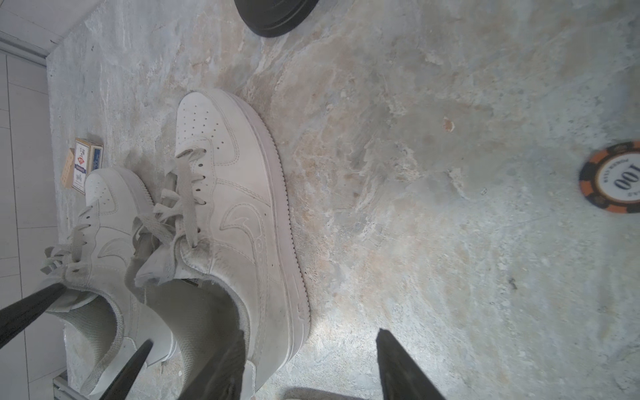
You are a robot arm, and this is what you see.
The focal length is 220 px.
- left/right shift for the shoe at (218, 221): 0.082 m to the left
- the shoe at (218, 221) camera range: 0.199 m
